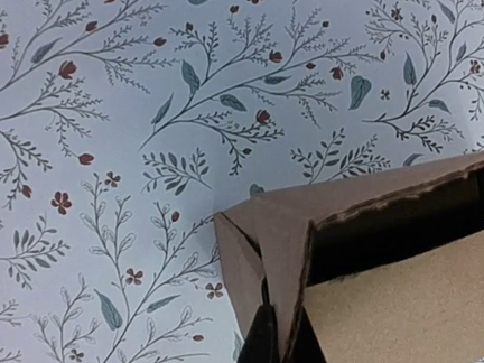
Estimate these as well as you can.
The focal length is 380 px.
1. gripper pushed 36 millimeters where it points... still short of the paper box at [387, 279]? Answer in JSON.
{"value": false}
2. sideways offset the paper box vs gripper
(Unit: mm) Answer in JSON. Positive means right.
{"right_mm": 33}
